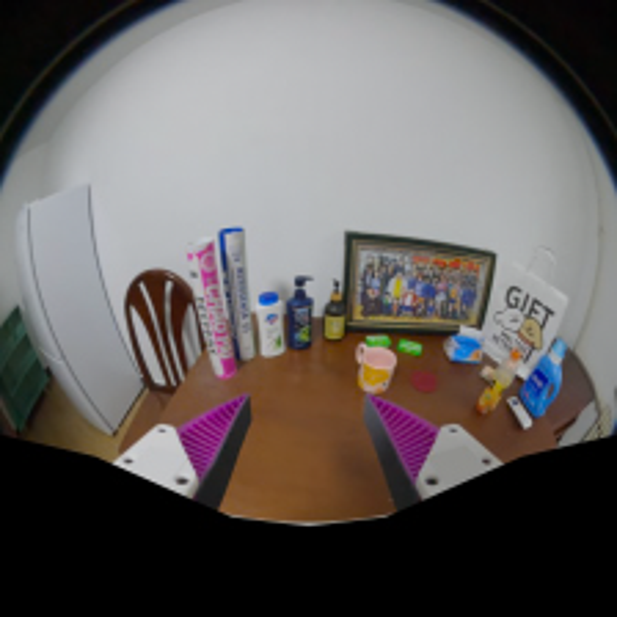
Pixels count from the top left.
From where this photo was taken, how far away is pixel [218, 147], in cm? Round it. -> The camera is 69 cm from pixel [218, 147].
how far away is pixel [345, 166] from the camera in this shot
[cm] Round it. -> 71 cm, roughly.
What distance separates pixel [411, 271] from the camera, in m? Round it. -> Around 0.80 m.
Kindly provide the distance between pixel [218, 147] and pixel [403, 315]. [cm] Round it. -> Roughly 94 cm in a straight line.
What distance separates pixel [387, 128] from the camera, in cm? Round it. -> That's 62 cm.
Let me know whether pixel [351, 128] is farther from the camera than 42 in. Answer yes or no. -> No.
